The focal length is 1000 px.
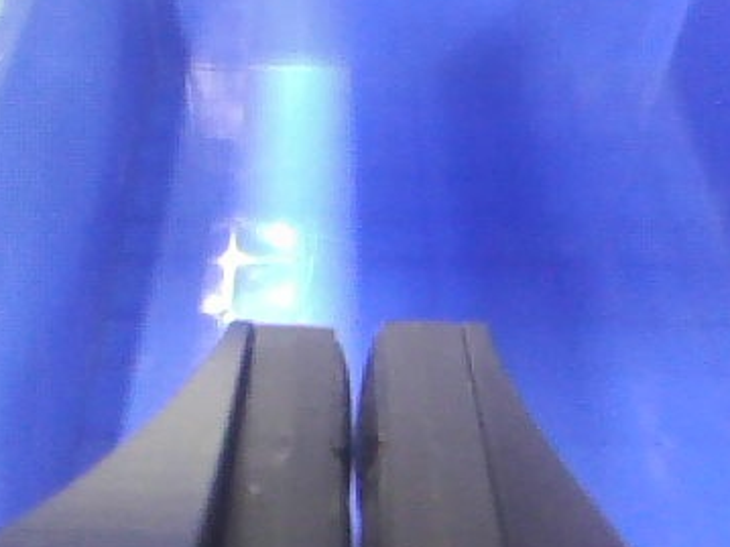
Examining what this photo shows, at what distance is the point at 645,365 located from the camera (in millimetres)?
451

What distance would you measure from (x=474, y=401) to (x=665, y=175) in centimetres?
45.1

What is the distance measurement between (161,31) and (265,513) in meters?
0.483

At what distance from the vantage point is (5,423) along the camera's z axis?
324mm

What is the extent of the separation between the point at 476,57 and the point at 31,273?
313mm

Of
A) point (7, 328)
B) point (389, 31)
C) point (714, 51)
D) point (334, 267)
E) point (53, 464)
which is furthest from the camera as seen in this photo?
point (389, 31)

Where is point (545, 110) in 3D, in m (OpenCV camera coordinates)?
(0.101, -0.091, 0.560)

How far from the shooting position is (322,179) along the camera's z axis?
0.516 m

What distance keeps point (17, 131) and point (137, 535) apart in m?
0.276

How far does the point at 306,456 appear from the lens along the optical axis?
99 millimetres

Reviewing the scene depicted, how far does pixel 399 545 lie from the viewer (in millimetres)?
84

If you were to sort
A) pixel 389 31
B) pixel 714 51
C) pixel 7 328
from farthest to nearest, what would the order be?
1. pixel 389 31
2. pixel 714 51
3. pixel 7 328

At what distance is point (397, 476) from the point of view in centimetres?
9.4

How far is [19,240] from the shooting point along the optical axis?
1.093 feet

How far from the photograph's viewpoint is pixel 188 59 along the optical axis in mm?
566

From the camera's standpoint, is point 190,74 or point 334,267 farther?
point 190,74

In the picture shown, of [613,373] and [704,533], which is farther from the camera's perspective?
[613,373]

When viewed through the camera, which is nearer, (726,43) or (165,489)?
(165,489)

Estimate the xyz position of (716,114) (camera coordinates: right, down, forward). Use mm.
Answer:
(178, -81, 514)

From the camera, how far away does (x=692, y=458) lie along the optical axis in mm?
422

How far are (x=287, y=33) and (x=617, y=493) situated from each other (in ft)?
0.984

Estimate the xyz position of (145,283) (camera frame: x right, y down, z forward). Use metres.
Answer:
(-0.102, 0.005, 0.466)
